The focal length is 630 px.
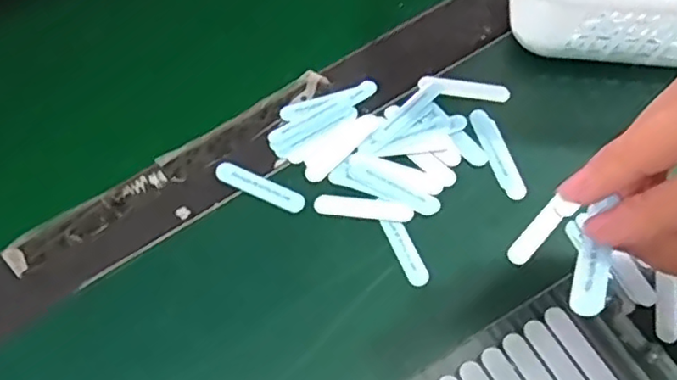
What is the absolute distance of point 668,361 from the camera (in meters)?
0.278

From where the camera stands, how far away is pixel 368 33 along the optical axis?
15.45 inches

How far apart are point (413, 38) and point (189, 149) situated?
0.147 meters

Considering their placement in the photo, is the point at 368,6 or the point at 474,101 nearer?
the point at 474,101

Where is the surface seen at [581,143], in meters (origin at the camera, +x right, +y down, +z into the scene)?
(0.133, -0.025, 0.341)

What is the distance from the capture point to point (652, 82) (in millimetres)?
353

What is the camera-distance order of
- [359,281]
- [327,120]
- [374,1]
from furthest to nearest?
[374,1] > [327,120] > [359,281]

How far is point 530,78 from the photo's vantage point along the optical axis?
362mm

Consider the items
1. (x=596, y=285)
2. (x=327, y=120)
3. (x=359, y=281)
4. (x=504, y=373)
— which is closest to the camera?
(x=596, y=285)

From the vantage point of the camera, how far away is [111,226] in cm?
32.8

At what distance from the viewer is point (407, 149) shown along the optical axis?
0.340m

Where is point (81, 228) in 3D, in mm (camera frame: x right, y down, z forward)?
(-134, 20, 326)

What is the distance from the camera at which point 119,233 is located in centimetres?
32.6

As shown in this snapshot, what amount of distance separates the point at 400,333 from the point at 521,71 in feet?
0.556

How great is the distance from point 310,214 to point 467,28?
0.504 feet

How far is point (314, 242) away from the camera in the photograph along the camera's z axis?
320 millimetres

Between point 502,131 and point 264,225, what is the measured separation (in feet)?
0.462

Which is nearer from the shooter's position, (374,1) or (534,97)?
(534,97)

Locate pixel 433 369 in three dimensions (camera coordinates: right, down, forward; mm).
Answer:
(43, 81, 282)

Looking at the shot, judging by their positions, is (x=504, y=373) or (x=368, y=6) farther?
(x=368, y=6)

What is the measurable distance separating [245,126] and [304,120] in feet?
0.110

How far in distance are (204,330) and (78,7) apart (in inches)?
19.73

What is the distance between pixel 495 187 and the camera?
1.085 ft
